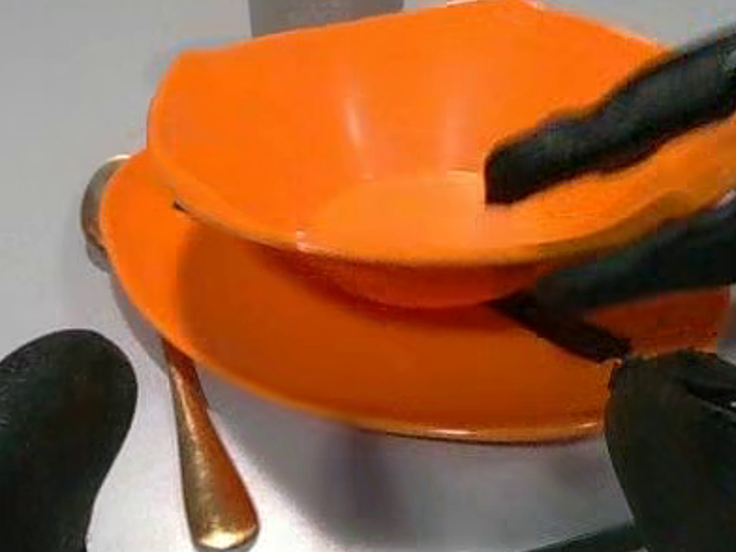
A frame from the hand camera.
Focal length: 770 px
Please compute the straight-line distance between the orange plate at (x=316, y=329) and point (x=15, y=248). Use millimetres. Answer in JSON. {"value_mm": 139}
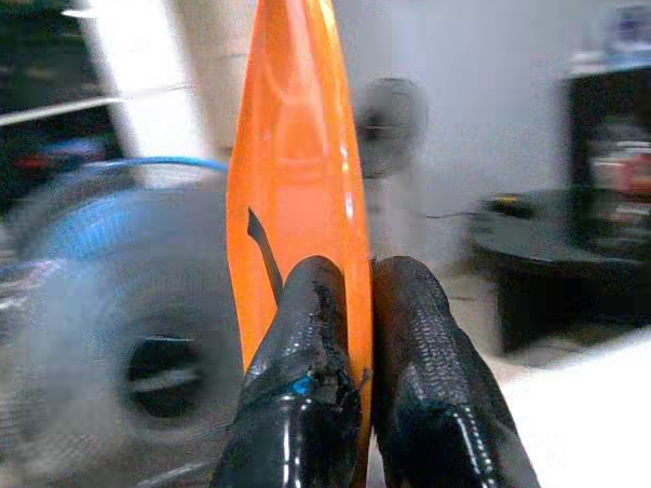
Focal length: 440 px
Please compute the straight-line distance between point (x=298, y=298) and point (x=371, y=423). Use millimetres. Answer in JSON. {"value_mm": 22}
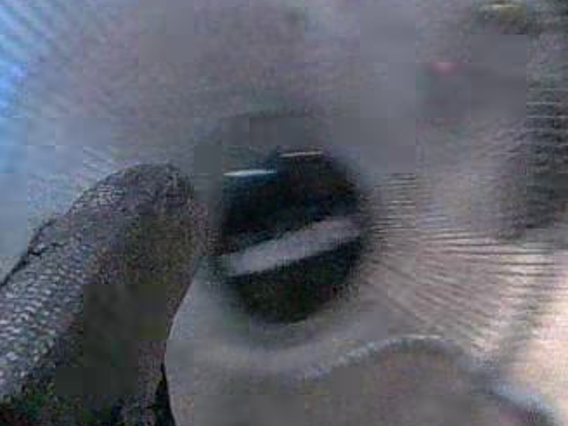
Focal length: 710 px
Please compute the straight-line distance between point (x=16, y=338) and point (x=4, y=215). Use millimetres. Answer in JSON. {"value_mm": 248}
